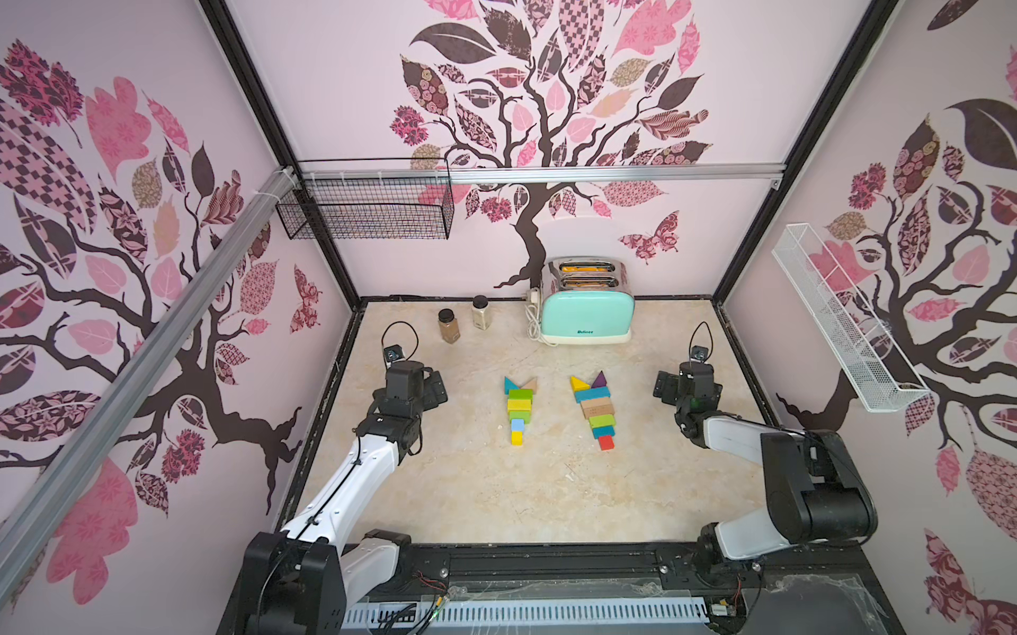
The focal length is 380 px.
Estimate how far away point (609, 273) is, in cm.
104.2
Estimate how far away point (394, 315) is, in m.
1.221
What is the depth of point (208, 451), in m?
0.687
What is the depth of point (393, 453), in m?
0.571
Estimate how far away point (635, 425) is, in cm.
96.4
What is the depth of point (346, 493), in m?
0.483
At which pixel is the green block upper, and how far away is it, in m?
(514, 395), 1.016 m
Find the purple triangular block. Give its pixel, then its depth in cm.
(599, 382), 101.1 cm
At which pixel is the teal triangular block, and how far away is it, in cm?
(509, 386), 102.0 cm
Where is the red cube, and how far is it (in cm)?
(606, 443), 92.7 cm
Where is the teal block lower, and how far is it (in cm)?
(599, 432), 94.3 cm
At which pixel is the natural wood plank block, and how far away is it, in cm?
(590, 409), 97.4 cm
